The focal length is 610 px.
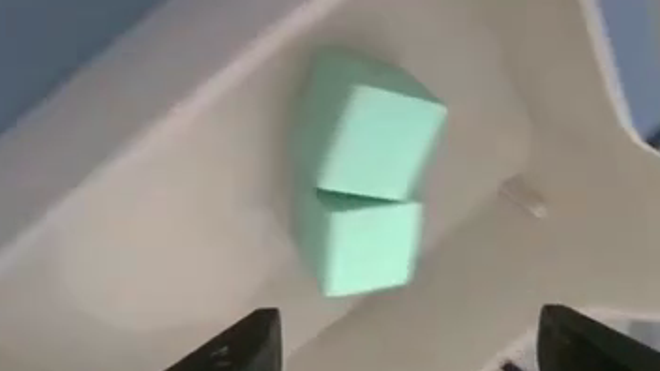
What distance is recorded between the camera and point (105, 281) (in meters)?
0.19

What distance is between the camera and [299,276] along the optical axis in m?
0.22

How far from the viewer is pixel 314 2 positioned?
9.3cm

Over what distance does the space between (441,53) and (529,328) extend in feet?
0.30

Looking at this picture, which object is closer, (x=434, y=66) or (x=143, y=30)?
(x=143, y=30)

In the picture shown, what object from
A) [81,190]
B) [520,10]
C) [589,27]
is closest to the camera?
[81,190]

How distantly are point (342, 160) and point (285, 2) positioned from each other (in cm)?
7.5

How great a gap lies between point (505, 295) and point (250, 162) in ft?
0.31

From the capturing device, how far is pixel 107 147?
0.320 feet

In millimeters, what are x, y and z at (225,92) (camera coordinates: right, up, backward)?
(-29, 26, -175)

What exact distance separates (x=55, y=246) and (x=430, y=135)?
11.1 cm

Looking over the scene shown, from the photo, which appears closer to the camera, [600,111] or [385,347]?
[600,111]

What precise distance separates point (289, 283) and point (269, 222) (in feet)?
0.09

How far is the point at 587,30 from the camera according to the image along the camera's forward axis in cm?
15.1

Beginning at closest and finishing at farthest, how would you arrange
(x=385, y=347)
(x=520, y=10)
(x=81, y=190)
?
(x=81, y=190)
(x=520, y=10)
(x=385, y=347)

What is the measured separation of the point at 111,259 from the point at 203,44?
0.326ft

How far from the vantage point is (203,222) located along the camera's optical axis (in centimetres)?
19.2

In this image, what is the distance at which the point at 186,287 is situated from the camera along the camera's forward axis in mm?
199

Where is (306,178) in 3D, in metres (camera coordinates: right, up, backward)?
(-0.007, 0.002, -0.186)

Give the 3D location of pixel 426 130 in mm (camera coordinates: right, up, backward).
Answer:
(27, 15, -170)

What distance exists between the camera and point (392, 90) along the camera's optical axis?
163 mm

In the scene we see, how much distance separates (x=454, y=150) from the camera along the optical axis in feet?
0.70

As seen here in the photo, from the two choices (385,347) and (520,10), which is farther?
(385,347)
